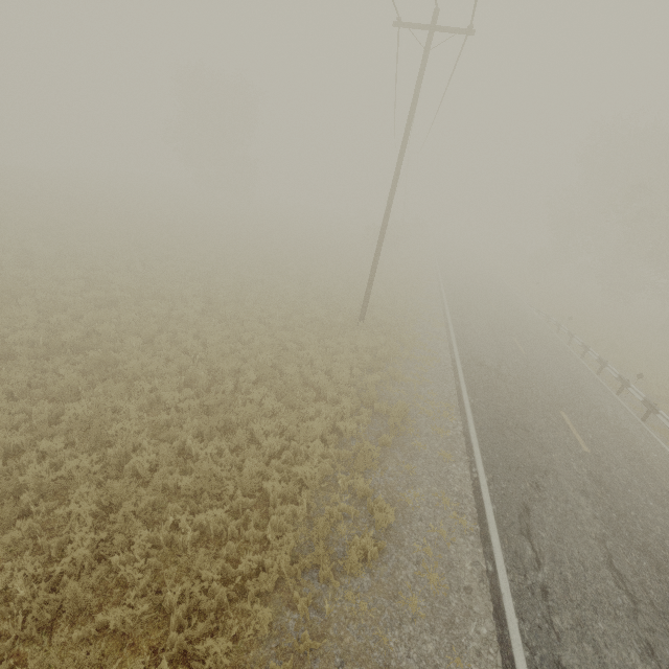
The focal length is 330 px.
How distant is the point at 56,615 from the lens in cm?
491

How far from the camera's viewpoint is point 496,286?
31688mm

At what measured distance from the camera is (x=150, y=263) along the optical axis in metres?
17.8

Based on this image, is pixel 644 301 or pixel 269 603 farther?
pixel 644 301

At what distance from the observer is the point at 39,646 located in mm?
4590

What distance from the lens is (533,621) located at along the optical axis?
5.82m

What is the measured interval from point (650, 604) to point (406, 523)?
474 centimetres

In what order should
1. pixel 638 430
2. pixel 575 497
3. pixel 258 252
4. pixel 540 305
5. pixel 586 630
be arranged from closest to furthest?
1. pixel 586 630
2. pixel 575 497
3. pixel 638 430
4. pixel 258 252
5. pixel 540 305

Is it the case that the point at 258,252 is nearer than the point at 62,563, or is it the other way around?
the point at 62,563

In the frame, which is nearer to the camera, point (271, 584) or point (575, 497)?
point (271, 584)

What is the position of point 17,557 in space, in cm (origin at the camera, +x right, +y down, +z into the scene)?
(-516, 363, 544)

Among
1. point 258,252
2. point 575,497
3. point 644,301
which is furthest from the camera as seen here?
point 644,301

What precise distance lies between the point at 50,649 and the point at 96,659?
0.64 m

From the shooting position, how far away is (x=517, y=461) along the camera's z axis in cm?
952

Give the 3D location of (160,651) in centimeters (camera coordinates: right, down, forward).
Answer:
(-249, 455, 479)

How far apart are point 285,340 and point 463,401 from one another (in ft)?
23.3

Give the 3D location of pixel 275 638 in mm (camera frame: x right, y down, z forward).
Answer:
(-904, 4649, 5121)

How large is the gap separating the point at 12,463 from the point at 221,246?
1959cm

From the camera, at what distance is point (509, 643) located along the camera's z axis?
5492 millimetres

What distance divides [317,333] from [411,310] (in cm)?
836

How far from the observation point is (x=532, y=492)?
853cm

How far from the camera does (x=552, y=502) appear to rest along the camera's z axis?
27.4ft
